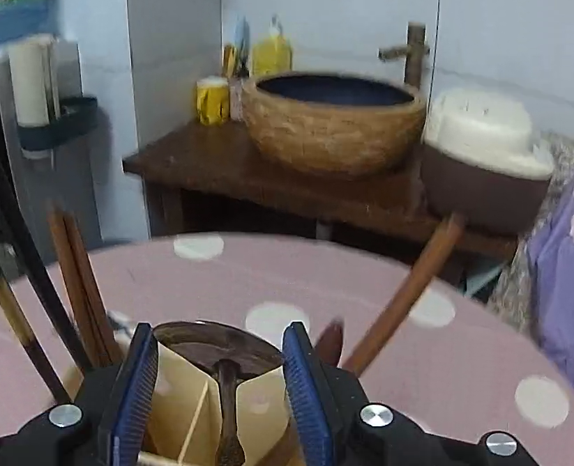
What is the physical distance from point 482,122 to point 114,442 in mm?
634

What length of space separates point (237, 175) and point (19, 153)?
1.506 feet

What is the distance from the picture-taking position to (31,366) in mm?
375

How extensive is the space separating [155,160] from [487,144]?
636mm

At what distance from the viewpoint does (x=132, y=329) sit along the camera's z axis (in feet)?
1.451

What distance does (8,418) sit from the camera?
0.314 meters

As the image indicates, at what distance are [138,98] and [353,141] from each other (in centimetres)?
47.9

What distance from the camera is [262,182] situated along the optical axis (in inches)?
30.86

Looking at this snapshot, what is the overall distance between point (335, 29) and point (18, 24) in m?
0.761

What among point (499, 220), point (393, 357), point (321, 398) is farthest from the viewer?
point (499, 220)

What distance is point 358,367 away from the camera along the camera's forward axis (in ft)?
0.621

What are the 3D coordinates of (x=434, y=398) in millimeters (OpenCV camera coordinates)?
(152, 162, 388)

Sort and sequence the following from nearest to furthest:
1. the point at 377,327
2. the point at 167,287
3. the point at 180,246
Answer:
1. the point at 377,327
2. the point at 167,287
3. the point at 180,246

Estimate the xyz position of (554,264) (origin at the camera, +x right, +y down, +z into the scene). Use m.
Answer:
(0.445, 0.052, 0.609)

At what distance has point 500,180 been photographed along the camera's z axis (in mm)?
584

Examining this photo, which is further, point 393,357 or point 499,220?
point 499,220

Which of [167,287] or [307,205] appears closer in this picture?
[167,287]

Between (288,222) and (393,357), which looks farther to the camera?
(288,222)

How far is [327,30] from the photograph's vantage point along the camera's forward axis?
102.3 cm

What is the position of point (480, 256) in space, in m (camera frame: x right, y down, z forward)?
(0.365, 0.044, 0.745)

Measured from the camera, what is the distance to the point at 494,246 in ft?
2.158

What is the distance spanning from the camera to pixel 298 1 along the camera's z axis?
39.59 inches

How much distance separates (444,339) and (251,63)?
86.5cm
